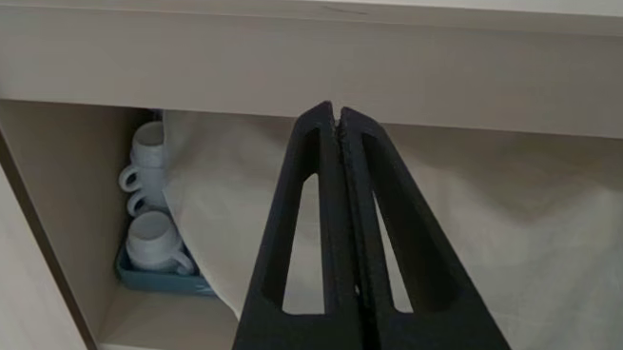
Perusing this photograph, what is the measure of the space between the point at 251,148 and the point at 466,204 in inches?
9.98

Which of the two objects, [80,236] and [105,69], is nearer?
[105,69]

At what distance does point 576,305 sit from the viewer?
69.8 centimetres

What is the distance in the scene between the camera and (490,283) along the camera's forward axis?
71.6 cm

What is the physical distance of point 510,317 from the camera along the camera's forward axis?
723 mm

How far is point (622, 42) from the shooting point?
402 millimetres

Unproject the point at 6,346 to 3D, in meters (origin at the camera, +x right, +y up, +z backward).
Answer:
(-0.383, -0.214, -0.763)

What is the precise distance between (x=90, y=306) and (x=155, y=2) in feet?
1.50

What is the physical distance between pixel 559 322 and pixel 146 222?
0.51 meters

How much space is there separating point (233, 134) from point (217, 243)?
0.13 m

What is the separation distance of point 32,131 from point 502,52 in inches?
16.42

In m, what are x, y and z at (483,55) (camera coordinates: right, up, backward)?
(0.114, 0.081, -0.417)

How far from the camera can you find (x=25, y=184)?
22.12 inches

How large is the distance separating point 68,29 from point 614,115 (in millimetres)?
394

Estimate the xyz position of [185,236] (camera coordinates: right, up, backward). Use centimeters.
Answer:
(-15.1, -7.2, -73.7)

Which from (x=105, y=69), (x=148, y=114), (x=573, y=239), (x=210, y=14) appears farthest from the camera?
(x=148, y=114)

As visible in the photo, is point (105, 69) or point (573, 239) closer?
point (105, 69)

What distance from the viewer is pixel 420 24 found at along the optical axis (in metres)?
0.40

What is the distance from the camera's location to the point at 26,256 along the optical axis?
0.62m

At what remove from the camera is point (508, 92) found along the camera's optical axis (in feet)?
1.44

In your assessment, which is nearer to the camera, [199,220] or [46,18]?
[46,18]

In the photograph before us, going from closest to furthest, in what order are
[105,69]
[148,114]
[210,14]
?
[210,14] < [105,69] < [148,114]

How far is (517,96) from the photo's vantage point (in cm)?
44.0
